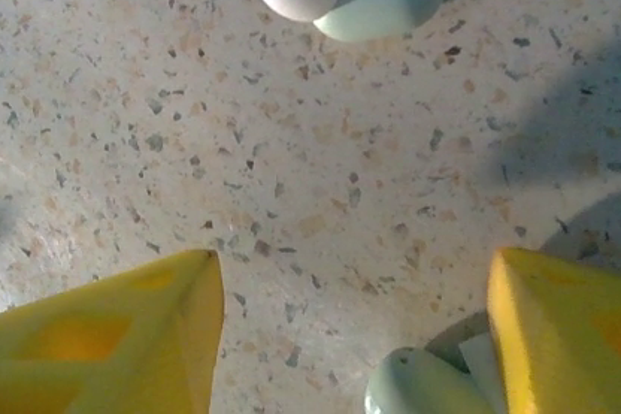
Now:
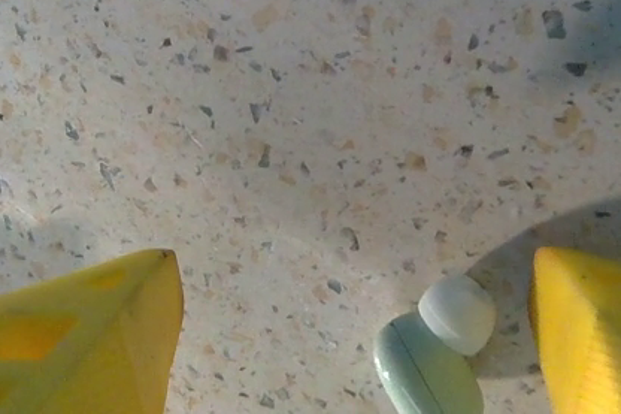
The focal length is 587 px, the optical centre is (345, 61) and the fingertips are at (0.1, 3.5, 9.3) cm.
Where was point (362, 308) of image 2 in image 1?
out of view
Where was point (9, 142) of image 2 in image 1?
[34, 280]
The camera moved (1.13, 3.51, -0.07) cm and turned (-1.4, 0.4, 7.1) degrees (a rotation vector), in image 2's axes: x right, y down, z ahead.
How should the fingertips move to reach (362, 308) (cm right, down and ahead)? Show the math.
Same point in image 1: out of view, so can't triangulate
Estimated depth ~ 10.9 cm
Right of the camera = (x - centre x) * depth / focal length = (362 - 345) * 10.9 / 587 = 0.3 cm
Down from the camera = (y - centre y) * depth / focal length = (308 - 61) * 10.9 / 587 = 4.6 cm
From the fingertips = (right, down, depth) - fingertips = (0.3, 4.6, 10.9) - (0.1, 3.5, 9.3) = (0.2, 1.1, 1.6) cm
Is that point where the fingertips would close? maybe
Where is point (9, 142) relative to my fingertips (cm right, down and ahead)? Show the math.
Same point in image 1: (34, 280)
Lens distortion: small
Without the rotation = (34, 280) rotated by (1.4, -0.4, -7.1) degrees = (60, 301)
Parallax in y = 301 - 142 = 159 px
Pixels from centre = 301 - 61 = 240 px
Depth = (focal length * move down - pixels from centre * move ahead) / parallax = (587 * 3.51 - 240 * (-0.07)) / 159 = (2060.37 - (-16.8)) / 159 = 2077.17 / 159 = 13.1 cm
Right of the camera = (x - centre x) * depth / focal length = (9 - 345) * 13.1 / 587 = -7.5 cm
Down from the camera = (y - centre y) * depth / focal length = (142 - 61) * 13.1 / 587 = 1.8 cm
From the fingertips = (right, down, depth) - fingertips = (-7.5, 1.8, 13.1) - (0.1, 3.5, 9.3) = (-7.6, -1.7, 3.8) cm
Is that point where the fingertips would close? no
